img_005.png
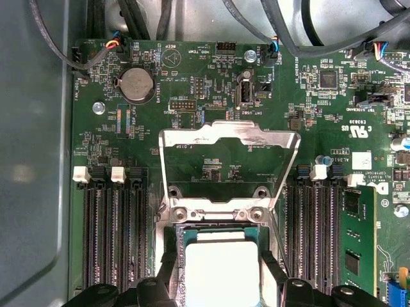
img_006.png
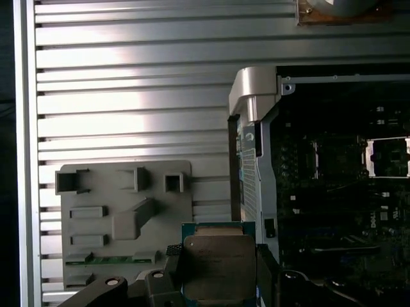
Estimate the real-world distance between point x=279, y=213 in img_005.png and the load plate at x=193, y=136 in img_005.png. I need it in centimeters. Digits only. 9
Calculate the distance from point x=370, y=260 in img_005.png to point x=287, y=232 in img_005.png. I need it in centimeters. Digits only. 4
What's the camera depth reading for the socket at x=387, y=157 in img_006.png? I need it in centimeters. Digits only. 41
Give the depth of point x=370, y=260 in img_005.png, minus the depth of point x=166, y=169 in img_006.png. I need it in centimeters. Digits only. -29
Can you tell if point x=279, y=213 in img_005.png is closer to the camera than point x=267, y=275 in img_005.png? no
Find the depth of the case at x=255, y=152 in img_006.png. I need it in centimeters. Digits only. 28
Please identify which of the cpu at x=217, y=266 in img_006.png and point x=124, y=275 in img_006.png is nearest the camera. cpu at x=217, y=266 in img_006.png
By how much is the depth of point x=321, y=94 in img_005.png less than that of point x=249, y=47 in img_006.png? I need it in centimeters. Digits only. 27
